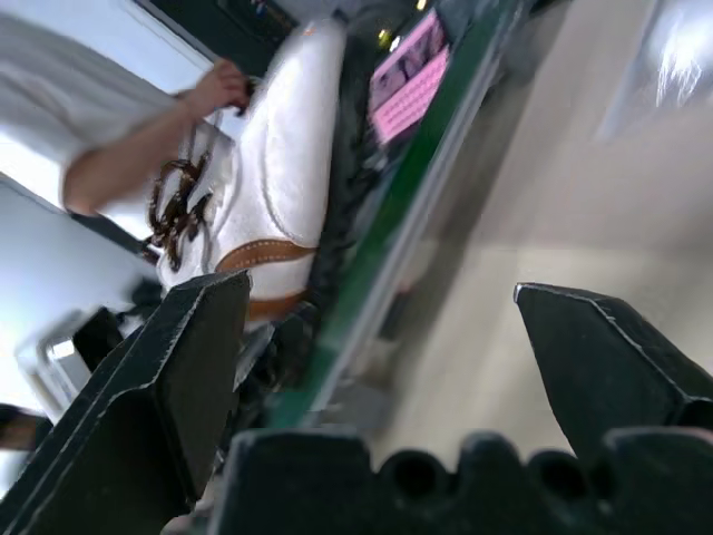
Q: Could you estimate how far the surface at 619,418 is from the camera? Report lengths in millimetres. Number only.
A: 69
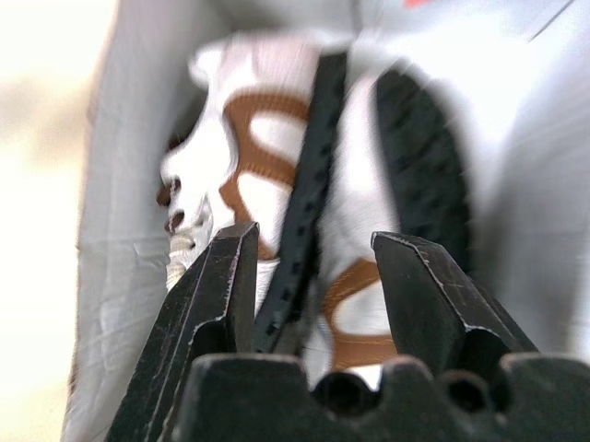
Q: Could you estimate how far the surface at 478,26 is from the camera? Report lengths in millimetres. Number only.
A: 129
